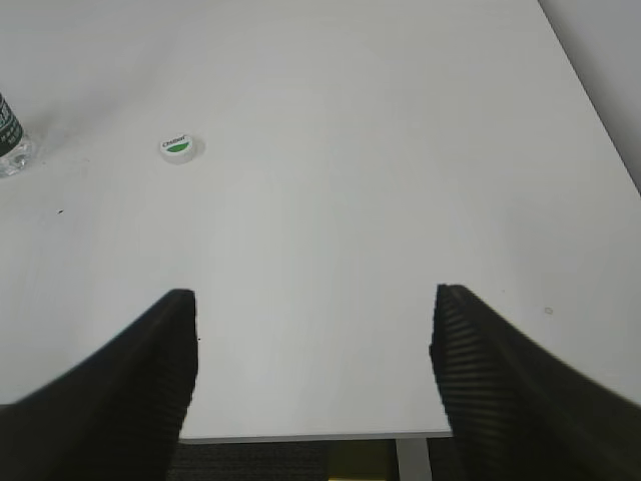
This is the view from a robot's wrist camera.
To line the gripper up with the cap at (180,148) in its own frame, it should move 12.0 cm left and 5.2 cm down.
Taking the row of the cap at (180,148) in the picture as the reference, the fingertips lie below it.
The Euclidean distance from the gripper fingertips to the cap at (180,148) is 36.7 cm.
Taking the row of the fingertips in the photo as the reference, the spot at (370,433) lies below it.
